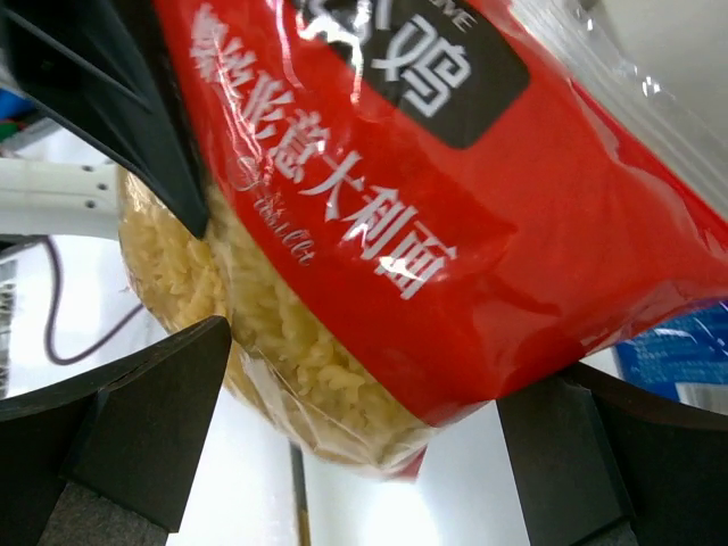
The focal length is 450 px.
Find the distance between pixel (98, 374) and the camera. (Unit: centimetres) 9.4 centimetres
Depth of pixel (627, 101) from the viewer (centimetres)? 34.2 centimetres
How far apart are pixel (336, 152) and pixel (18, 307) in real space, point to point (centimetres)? 84.1 centimetres
